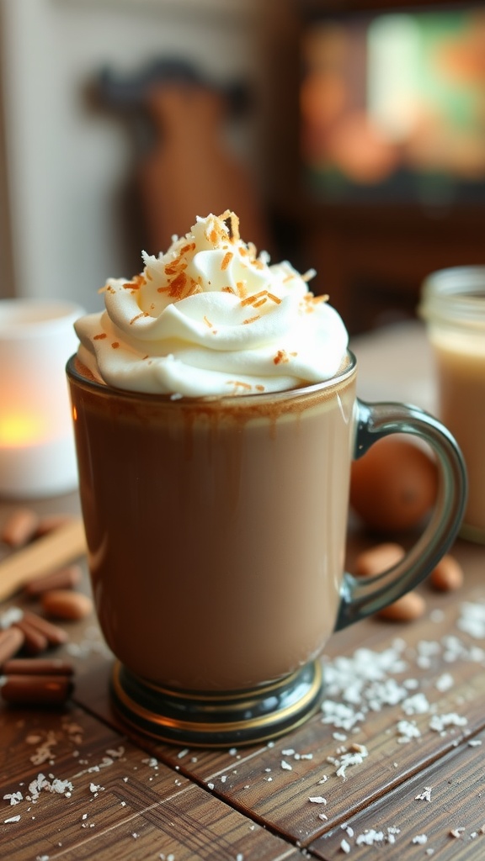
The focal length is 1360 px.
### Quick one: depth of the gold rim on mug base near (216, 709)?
approximately 40.2 centimeters

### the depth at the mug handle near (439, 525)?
approximately 42.2 centimeters

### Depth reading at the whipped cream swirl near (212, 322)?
approximately 38.2 centimeters

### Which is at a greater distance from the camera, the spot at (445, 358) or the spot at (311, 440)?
the spot at (445, 358)

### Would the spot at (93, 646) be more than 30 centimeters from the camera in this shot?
yes

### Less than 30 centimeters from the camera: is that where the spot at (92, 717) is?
no

